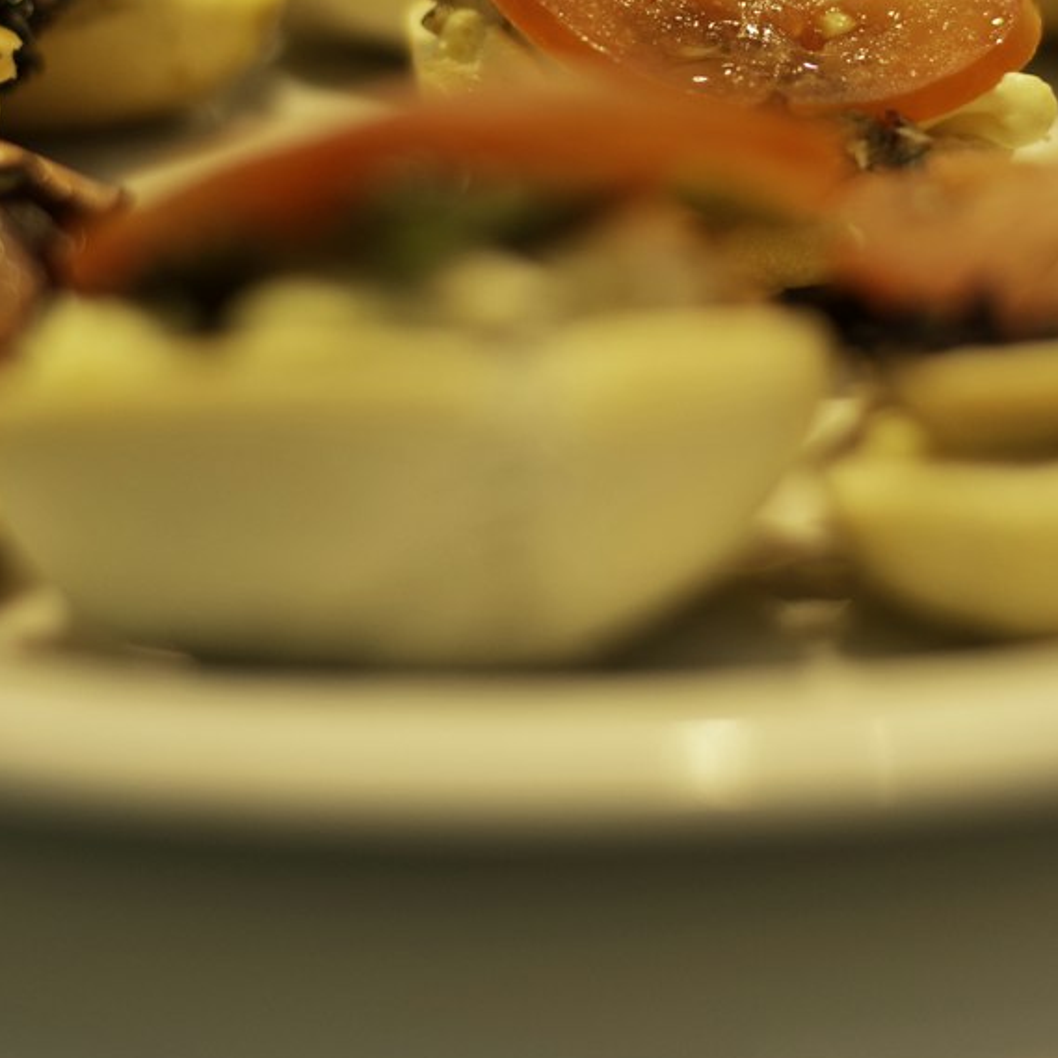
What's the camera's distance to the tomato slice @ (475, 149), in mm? 341 millimetres
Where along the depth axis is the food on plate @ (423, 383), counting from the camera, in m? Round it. 0.34 metres
